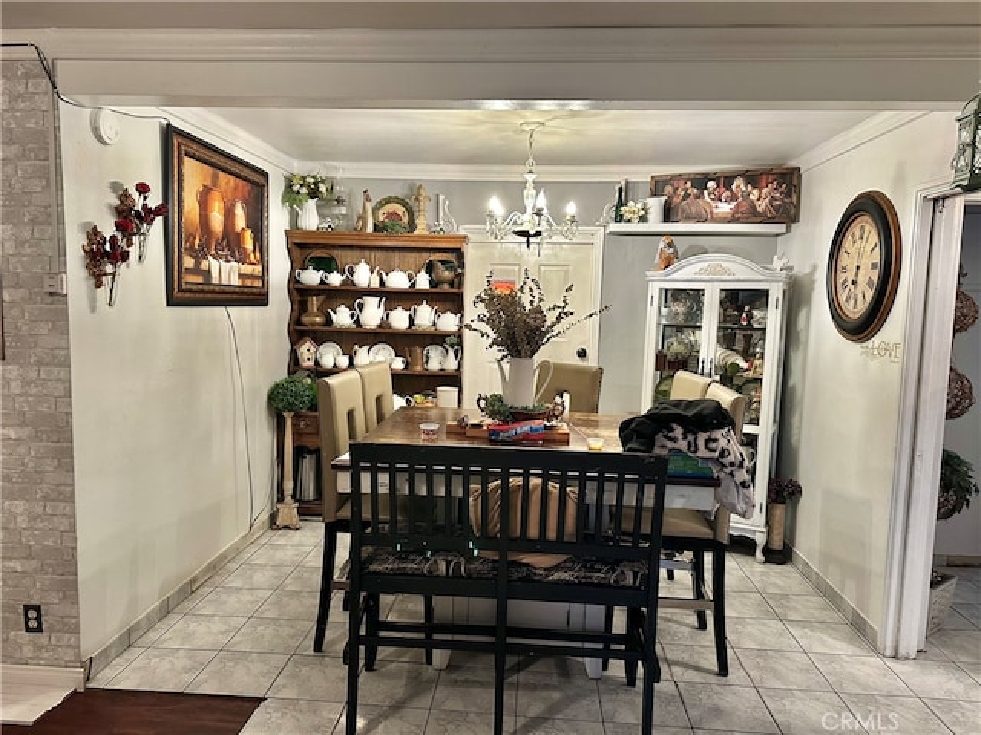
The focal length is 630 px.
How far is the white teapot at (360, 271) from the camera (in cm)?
417.2
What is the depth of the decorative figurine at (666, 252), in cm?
401.2
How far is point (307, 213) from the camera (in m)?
4.211
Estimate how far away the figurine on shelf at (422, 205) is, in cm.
423.8
